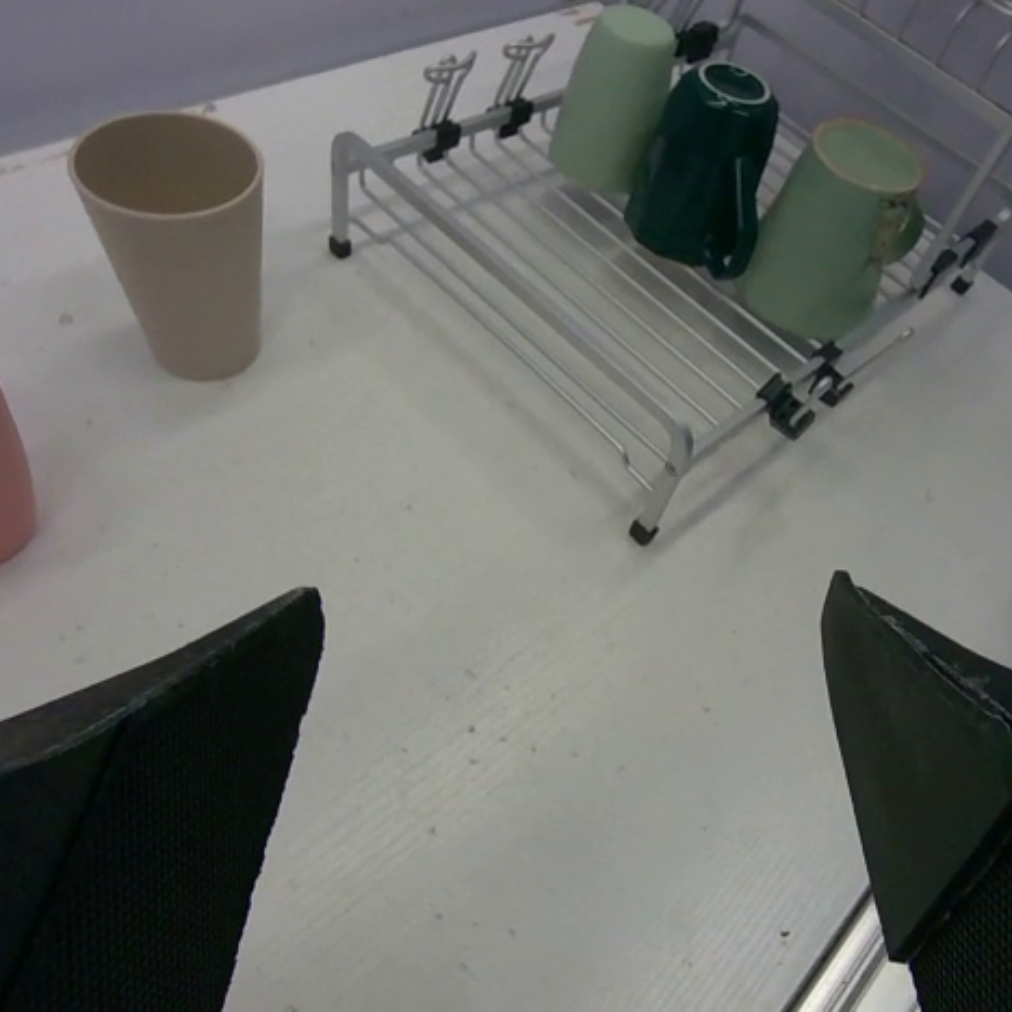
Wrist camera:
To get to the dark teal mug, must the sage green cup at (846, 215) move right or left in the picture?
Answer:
left
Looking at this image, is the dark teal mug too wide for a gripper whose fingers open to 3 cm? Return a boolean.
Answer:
true
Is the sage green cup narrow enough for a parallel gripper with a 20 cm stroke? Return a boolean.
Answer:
true
